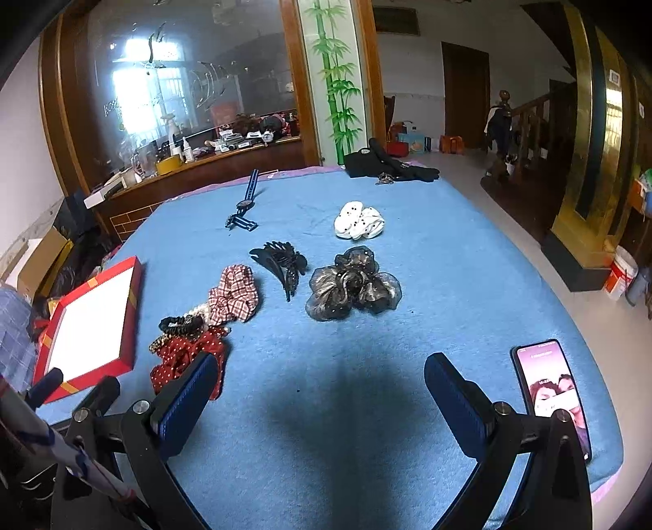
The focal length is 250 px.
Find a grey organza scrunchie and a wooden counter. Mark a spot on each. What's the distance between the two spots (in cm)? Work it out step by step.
Grey organza scrunchie: at (352, 285), depth ≈ 26.1 cm
Wooden counter: at (203, 162), depth ≈ 78.0 cm
Offset in the image plane ≈ 64.9 cm
Depth offset = 78.0 - 26.1 = 51.9 cm
Distance = √(offset in the image plane² + depth offset²) = √(64.9² + 51.9²) = 83.1 cm
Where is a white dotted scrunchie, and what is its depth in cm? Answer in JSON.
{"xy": [359, 220], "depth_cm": 38.2}
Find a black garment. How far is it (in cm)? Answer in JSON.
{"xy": [387, 164], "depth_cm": 59.7}
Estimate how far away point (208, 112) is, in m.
0.80
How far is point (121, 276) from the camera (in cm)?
39.6
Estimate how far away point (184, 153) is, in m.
0.81
